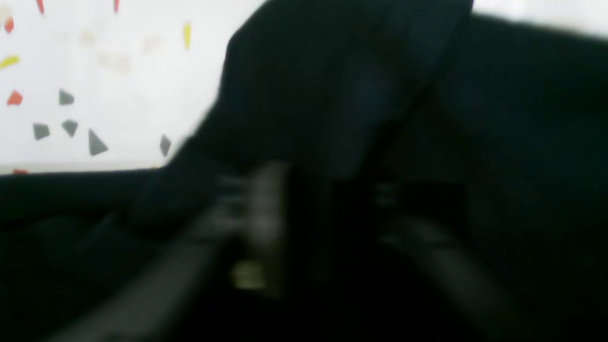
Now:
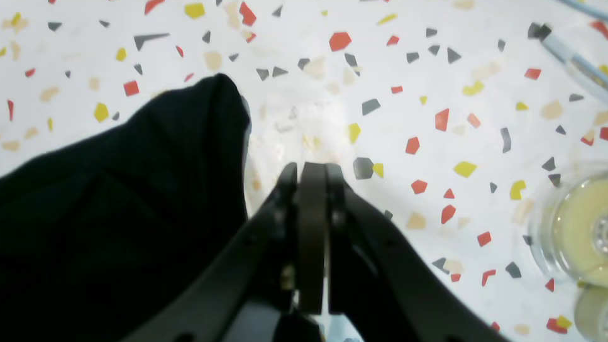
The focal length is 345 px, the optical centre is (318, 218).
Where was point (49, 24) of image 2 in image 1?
out of view
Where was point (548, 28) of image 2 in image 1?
out of view
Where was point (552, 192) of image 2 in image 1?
out of view
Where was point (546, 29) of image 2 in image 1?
out of view
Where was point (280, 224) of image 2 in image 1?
on the gripper
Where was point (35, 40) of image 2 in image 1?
out of view
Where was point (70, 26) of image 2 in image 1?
out of view
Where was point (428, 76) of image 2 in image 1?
out of view
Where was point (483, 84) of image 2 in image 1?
out of view
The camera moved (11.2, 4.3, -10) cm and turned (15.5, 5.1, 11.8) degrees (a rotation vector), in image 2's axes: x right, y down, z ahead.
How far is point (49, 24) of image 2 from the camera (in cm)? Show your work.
Match in image 1: out of view, so can't triangulate
Estimated depth ≈ 22.8 cm
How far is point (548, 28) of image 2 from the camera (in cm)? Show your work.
Match in image 1: out of view, so can't triangulate
Estimated depth ≈ 20.9 cm
